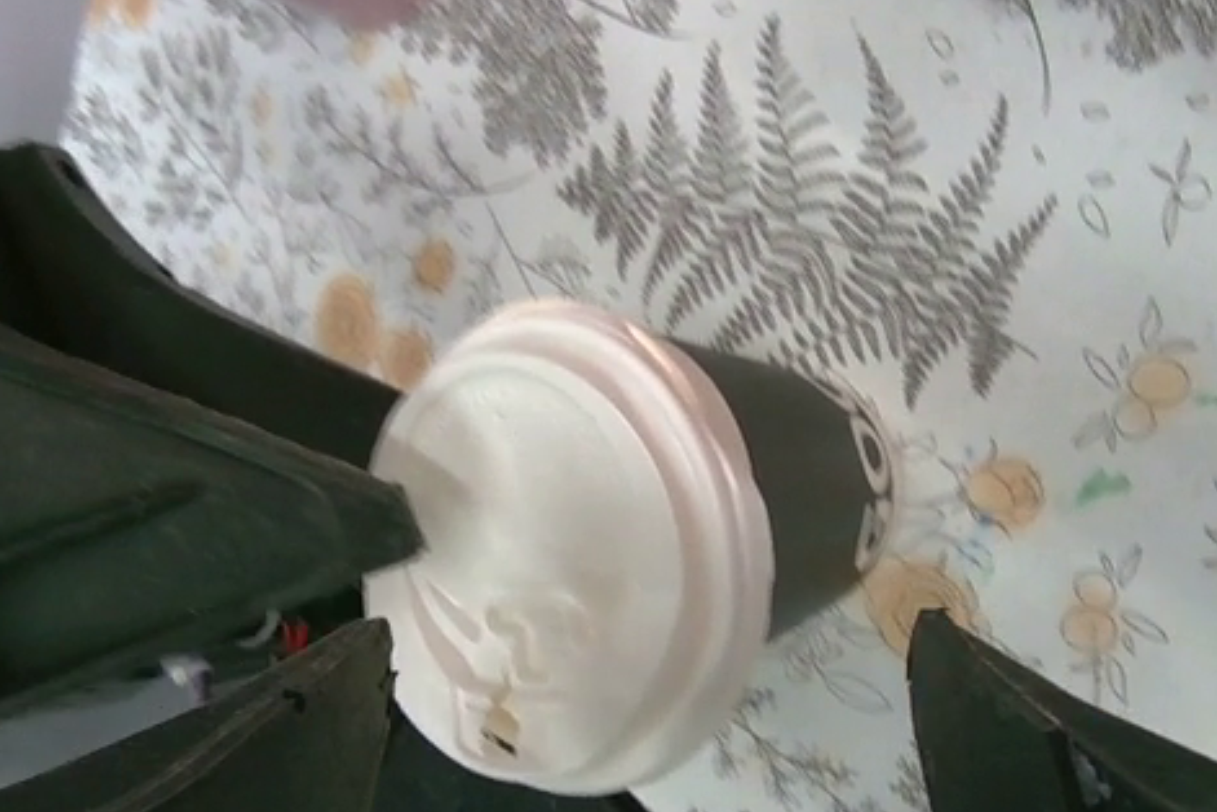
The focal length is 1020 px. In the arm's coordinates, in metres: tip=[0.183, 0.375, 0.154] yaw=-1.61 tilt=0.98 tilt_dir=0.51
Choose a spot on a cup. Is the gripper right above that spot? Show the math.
Cup: pixel (639, 502)
Going straight down, the gripper lands at: (754, 615)
Offset right in the picture ~ -0.015 m
Offset up in the picture ~ 0.019 m
Picture right, in the arm's axes = (cos(yaw), sin(yaw)) = (cos(-1.61), sin(-1.61)) = (-0.039, -0.999)
Picture up, in the arm's axes = (-sin(yaw), cos(yaw)) = (0.999, -0.039)
Move = offset right * picture right + offset up * picture up = -0.015 * (-0.039, -0.999) + 0.019 * (0.999, -0.039) = (0.020, 0.014) m
New position = tip + move = (0.183, 0.375) + (0.020, 0.014) = (0.203, 0.389) m
Length of the move = sqrt(0.020**2 + 0.014**2) = 0.024 m
Lined up (within 0.02 m)? 0.024 >= 0.02, so no
